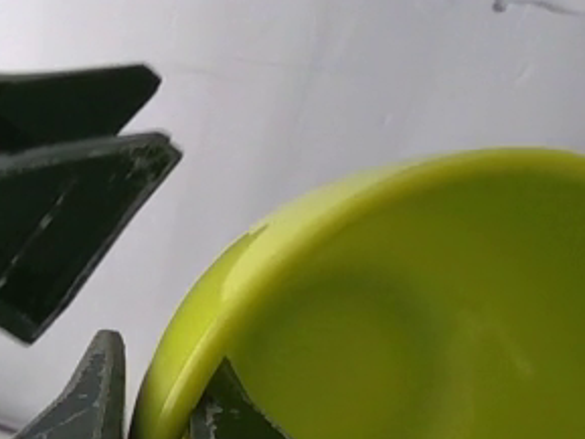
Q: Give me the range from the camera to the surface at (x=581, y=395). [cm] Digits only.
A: 17.6
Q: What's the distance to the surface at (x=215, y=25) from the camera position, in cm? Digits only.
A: 61.5
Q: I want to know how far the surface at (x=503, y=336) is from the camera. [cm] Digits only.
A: 17.9
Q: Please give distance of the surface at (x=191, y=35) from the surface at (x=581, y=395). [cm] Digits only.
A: 49.9
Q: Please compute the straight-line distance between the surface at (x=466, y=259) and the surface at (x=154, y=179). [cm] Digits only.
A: 13.3
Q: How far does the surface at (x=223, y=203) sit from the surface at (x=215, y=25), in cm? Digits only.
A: 15.4
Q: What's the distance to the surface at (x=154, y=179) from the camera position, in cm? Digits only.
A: 27.1
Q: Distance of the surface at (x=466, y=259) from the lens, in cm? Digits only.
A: 16.9
